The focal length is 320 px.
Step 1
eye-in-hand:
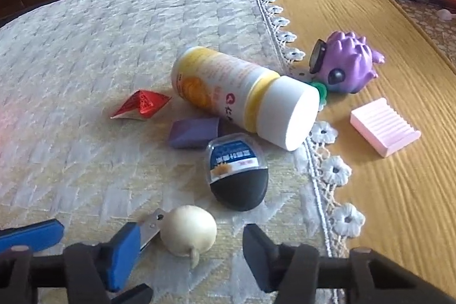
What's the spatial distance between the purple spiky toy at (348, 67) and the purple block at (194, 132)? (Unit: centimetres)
They're about 12.4 centimetres apart.
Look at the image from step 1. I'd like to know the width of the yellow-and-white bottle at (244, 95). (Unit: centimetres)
It measures about 4.2 centimetres.
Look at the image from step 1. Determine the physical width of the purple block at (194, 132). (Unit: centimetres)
Around 2.2 centimetres across.
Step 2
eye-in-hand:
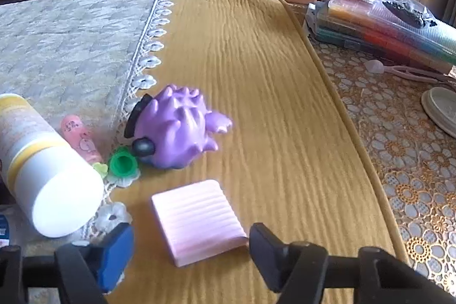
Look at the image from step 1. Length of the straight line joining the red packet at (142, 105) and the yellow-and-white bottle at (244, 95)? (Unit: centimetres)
8.3 centimetres
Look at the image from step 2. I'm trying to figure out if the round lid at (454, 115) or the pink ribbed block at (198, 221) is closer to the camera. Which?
The pink ribbed block sits closer.
